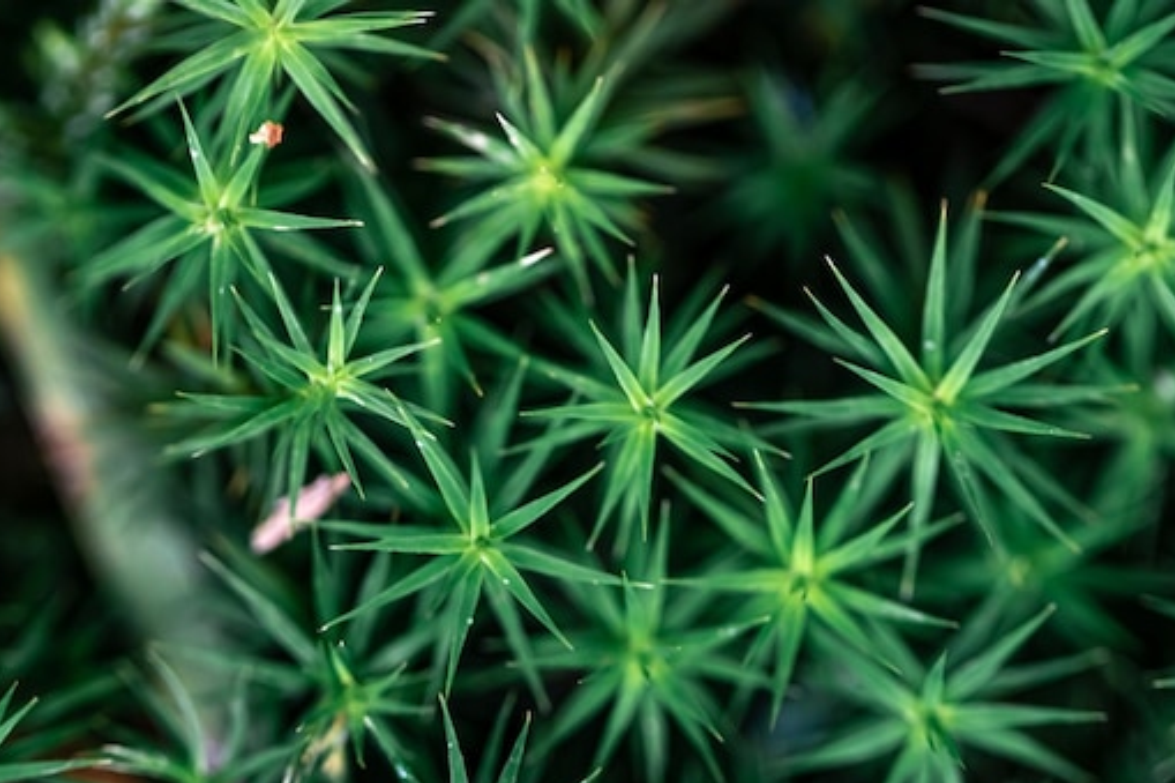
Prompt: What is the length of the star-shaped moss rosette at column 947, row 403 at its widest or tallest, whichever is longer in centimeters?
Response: 1.8 cm

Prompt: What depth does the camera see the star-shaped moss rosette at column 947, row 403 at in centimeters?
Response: 12.5 cm

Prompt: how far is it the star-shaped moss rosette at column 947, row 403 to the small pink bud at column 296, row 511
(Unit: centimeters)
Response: 3.4 cm

